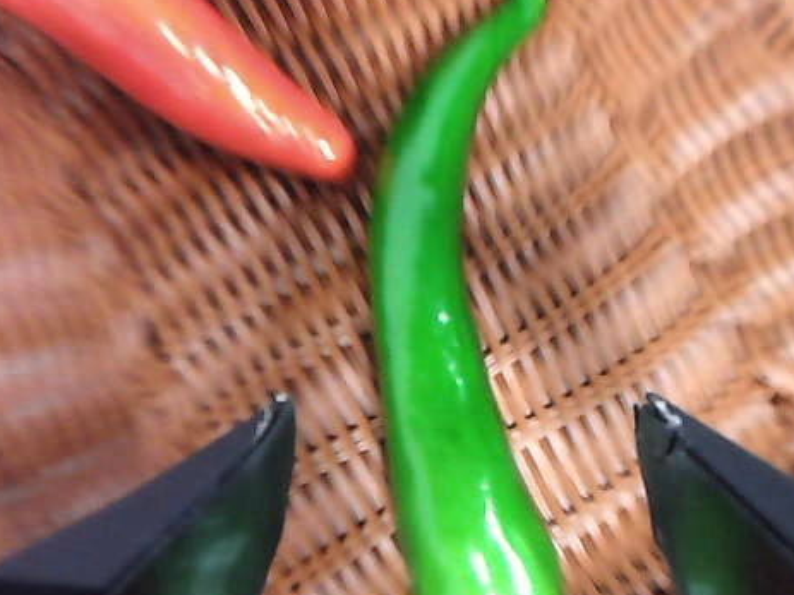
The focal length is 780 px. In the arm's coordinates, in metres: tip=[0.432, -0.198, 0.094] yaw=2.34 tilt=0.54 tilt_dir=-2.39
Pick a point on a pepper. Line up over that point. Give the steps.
Pepper: at (448, 438)
Going straight down, the gripper lands at: (473, 442)
Gap right in the image: about -0.006 m
Gap up in the image: about 0.001 m
Image right, in the arm's axes = (cos(yaw), sin(yaw)) = (cos(2.34), sin(2.34)) = (-0.696, 0.718)
Image up, in the arm's axes = (-sin(yaw), cos(yaw)) = (-0.718, -0.696)
Move = gap right * image right + gap up * image up = -0.006 * (-0.696, 0.718) + 0.001 * (-0.718, -0.696) = (0.003, -0.005) m
Goal = tip + move = (0.432, -0.198) + (0.003, -0.005) = (0.435, -0.203) m
Length of the move = sqrt(0.003^2 + (-0.005)^2) = 0.006 m
Lined up to begin with (within 0.02 m)? 0.006 < 0.02, so yes
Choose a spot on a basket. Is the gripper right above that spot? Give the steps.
Basket: at (731, 283)
Going straight down, the gripper lands at: (473, 442)
Gap right in the image: about 0.064 m
Gap up in the image: about 0.037 m
Image right, in the arm's axes = (cos(yaw), sin(yaw)) = (cos(2.34), sin(2.34)) = (-0.696, 0.718)
Image up, in the arm's axes = (-sin(yaw), cos(yaw)) = (-0.718, -0.696)
Move = gap right * image right + gap up * image up = 0.064 * (-0.696, 0.718) + 0.037 * (-0.718, -0.696) = (-0.071, 0.020) m
Goal = tip + move = (0.432, -0.198) + (-0.071, 0.020) = (0.361, -0.178) m
Length of the move = sqrt((-0.071)^2 + 0.020^2) = 0.074 m
Lined up (within 0.02 m)? 0.074 >= 0.02, so no
